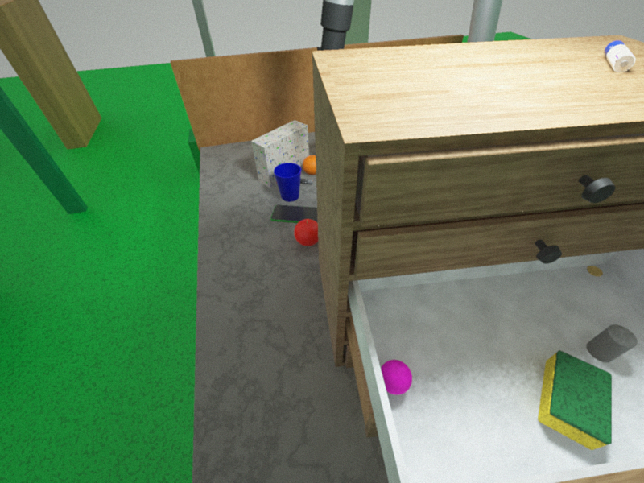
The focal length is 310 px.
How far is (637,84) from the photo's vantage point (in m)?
0.374

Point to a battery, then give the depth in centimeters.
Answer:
[619, 56], 39.6 centimeters

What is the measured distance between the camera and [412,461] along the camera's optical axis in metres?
0.361

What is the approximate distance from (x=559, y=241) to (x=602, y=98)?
176mm

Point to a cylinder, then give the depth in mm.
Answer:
(611, 343), 415 mm

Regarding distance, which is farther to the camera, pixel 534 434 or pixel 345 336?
pixel 345 336

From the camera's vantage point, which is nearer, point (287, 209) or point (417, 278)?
point (417, 278)

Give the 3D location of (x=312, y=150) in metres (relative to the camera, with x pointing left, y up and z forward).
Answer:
(0.038, 0.378, 1.279)

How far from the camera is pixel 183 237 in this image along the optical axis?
1.949 meters

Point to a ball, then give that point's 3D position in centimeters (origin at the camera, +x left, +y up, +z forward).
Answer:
(396, 377), at (-9.4, -17.1, 38.8)

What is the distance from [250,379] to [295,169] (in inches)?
25.73

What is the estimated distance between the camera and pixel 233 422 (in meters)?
0.586

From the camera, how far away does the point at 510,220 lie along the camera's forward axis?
1.247 feet

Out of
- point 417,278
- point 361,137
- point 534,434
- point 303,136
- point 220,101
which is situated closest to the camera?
point 361,137

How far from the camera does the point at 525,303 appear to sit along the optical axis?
50.7 centimetres

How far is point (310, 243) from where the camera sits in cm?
86.7

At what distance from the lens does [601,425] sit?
0.353 m

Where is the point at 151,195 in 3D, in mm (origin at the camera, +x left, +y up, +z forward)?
(1243, 338, 2255)

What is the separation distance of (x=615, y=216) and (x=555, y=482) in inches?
12.54

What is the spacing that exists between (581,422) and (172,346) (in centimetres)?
150.4

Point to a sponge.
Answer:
[577,400]
